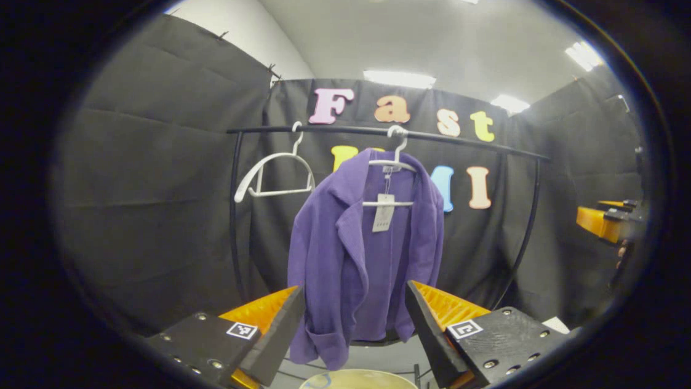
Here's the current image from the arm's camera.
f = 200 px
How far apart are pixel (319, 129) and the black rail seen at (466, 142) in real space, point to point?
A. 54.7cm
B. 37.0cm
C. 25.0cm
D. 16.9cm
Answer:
B
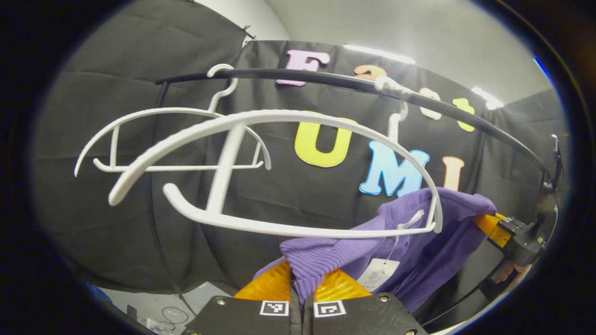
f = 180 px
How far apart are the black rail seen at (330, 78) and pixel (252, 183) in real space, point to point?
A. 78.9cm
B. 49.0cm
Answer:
A
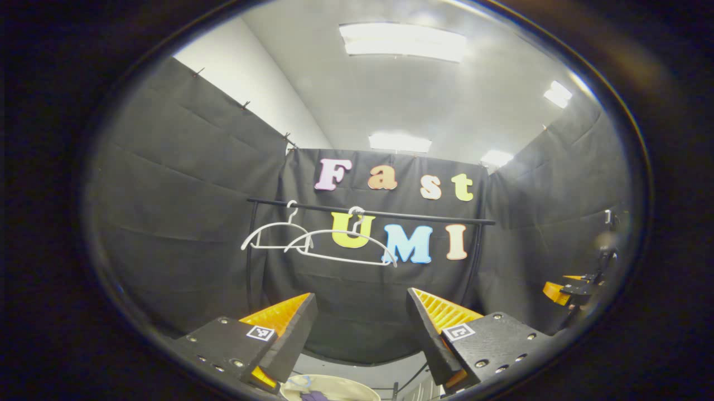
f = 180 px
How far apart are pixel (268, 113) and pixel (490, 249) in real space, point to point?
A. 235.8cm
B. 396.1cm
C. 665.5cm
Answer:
A
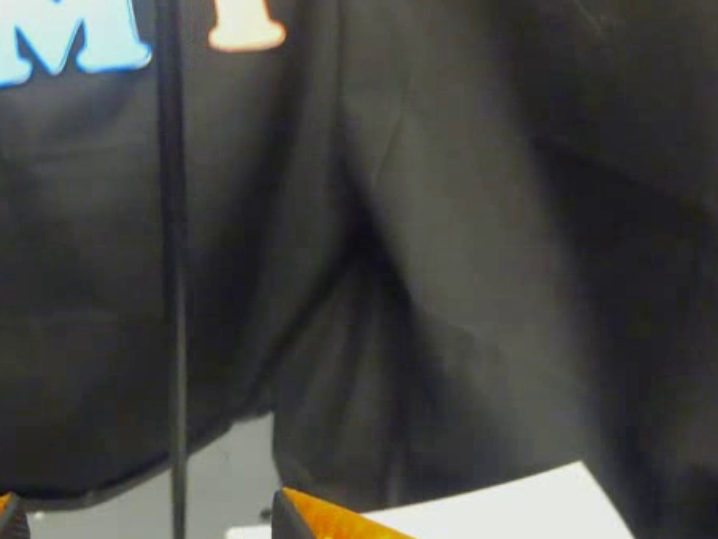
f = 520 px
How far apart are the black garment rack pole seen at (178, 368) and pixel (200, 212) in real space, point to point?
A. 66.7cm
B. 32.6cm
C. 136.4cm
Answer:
A
